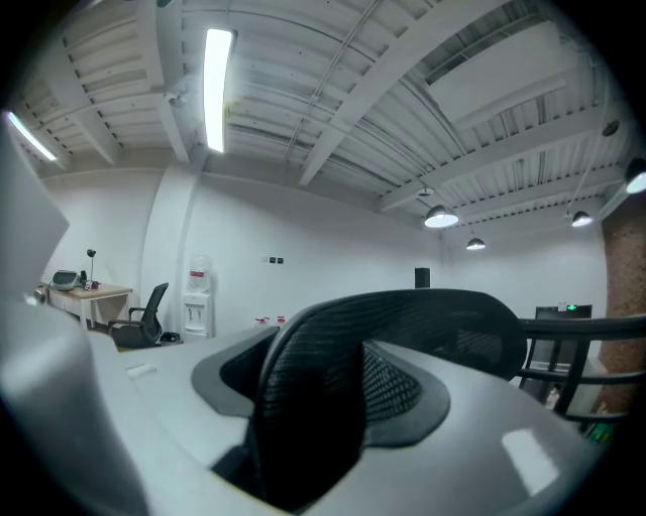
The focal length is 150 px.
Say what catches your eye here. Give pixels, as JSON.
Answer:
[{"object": "headrest", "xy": [404, 332]}]

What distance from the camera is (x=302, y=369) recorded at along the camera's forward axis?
0.274ft

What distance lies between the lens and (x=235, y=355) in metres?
0.063

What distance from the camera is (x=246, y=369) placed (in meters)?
0.069

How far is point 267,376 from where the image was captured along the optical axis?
0.249ft
